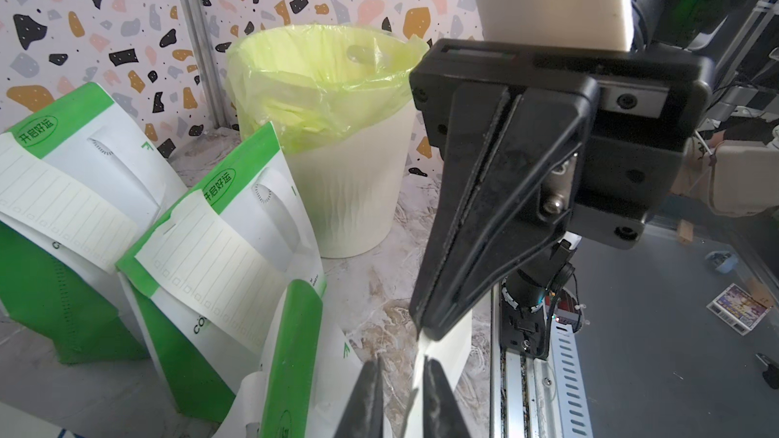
Are the jaws located left of the green-and-white paper bag at (211, 266) in this frame?
A. No
B. Yes
-> A. No
is the cream-white ruled paper receipt at (23, 173) within 0.9 metres of the gripper fingertips, measured straight-line?
A. No
B. Yes
-> B. Yes
When the cream-white ruled paper receipt at (23, 173) is moved to the green-and-white paper bag at (211, 266), is the motion up or down in the image?
A. down
B. up
-> A. down
i'm wondering: would 0.4 metres forward take the fingertips past the green-and-white paper bag at (211, 266)?
A. Yes
B. No
-> A. Yes
